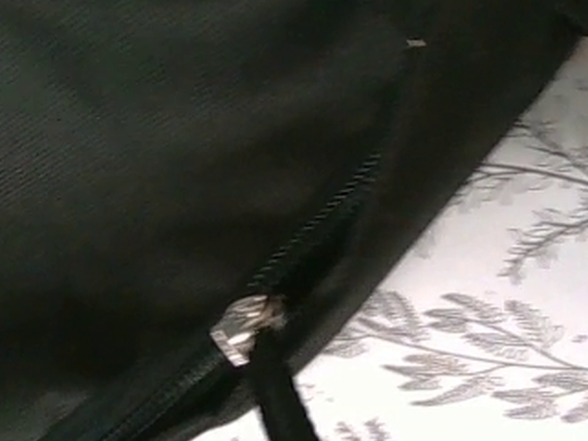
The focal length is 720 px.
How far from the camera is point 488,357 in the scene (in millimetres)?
200

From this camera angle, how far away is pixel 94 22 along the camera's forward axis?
0.670ft

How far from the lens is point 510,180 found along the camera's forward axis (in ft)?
0.633

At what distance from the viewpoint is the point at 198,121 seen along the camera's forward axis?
8.00 inches

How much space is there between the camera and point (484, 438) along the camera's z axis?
0.203 metres

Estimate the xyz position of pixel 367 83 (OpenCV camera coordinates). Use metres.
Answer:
(0.020, -0.037, 0.195)

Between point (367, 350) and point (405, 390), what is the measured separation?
0.017 meters

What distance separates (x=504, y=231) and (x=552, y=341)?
0.033m

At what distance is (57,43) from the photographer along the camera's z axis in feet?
0.676

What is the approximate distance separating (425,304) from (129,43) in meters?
0.111

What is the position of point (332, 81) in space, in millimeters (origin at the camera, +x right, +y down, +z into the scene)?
(11, -38, 197)

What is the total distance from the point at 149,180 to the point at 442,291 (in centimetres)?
9.0

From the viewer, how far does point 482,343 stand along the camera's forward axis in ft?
0.658

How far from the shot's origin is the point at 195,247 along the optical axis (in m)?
0.210
